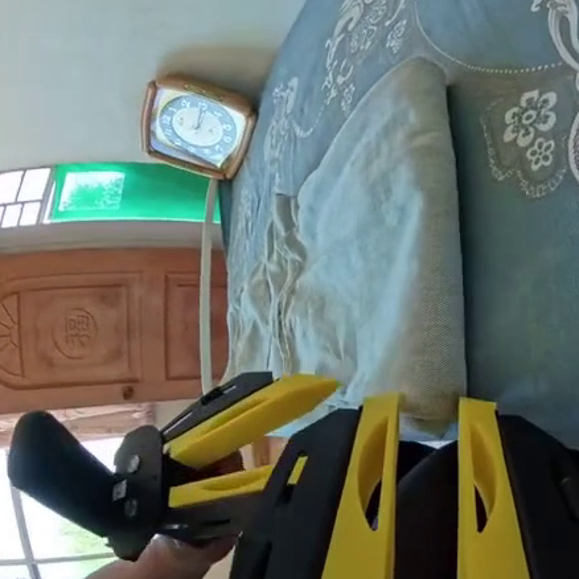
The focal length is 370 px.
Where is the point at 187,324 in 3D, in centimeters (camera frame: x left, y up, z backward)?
(74.4, -21.8, -274.3)

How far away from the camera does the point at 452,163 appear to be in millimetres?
250

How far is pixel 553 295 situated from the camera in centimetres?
16.6

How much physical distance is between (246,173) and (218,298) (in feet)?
5.087

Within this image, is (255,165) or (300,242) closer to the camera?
(300,242)

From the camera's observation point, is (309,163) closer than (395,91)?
No

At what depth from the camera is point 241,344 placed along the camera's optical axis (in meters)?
0.893

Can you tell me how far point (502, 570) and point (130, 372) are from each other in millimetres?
2900

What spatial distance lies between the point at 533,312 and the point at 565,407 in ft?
0.190

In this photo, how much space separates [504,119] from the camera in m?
0.228

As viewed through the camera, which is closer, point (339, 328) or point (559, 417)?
point (559, 417)

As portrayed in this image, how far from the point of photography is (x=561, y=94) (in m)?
0.180

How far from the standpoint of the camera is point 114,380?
2608mm

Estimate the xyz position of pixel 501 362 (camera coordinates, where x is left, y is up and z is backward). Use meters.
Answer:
(-0.127, -0.040, -0.196)

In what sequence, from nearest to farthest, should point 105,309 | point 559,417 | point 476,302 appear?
point 559,417 → point 476,302 → point 105,309

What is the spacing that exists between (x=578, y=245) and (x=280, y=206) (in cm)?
55.3

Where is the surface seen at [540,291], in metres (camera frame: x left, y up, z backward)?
(-0.135, 0.007, -0.176)

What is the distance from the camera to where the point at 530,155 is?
19.9cm

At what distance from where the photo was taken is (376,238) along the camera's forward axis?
317 millimetres

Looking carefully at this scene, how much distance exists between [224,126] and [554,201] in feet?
4.635

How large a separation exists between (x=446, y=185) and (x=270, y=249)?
0.492 metres

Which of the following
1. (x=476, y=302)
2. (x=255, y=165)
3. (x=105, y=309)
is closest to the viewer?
(x=476, y=302)

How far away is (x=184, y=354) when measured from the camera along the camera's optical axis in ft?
8.976
